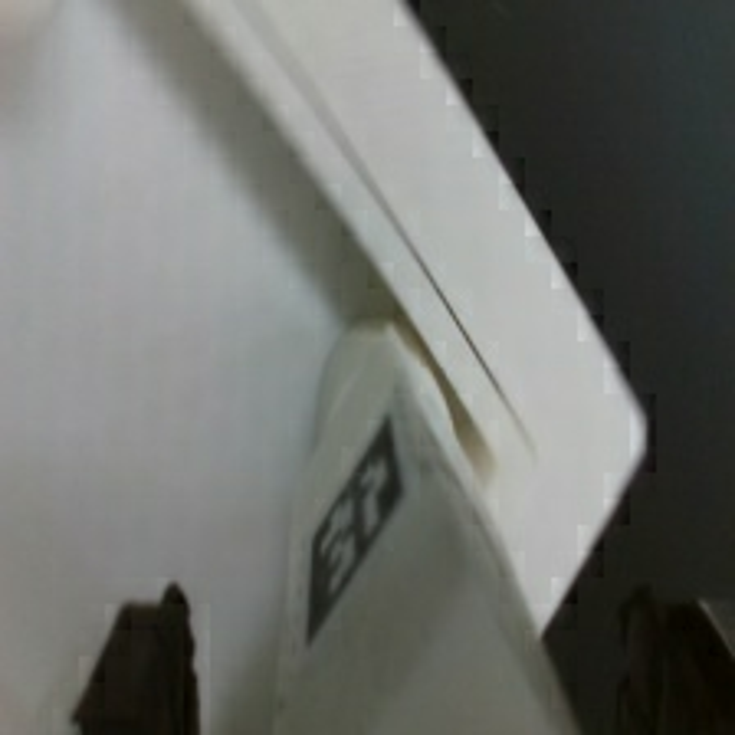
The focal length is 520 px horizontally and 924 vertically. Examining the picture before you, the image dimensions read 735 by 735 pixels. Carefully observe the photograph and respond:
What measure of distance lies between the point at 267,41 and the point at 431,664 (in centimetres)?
7.9

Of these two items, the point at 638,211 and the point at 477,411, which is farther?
the point at 638,211

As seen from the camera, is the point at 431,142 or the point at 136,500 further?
the point at 136,500

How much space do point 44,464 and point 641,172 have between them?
6.74 inches

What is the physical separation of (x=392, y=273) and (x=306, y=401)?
4.2 centimetres

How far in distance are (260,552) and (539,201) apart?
97 millimetres

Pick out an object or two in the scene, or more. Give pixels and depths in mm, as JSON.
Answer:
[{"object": "tagged leg", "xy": [388, 526], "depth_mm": 76}, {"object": "white panel", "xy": [165, 362], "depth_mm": 140}]

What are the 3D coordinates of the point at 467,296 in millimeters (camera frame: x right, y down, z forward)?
(21, -8, 117)

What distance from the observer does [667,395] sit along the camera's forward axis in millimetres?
156

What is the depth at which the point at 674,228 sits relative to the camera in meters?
0.149

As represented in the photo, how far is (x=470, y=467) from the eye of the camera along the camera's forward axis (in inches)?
4.91

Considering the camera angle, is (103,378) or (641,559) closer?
(103,378)

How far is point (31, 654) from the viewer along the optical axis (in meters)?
0.149

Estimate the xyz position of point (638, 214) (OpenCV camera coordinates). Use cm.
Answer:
(7.5, -2.3, 14.8)

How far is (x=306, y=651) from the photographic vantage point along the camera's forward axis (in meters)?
0.077

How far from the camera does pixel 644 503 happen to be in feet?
0.526

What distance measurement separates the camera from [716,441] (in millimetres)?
160

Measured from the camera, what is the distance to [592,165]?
0.145 m
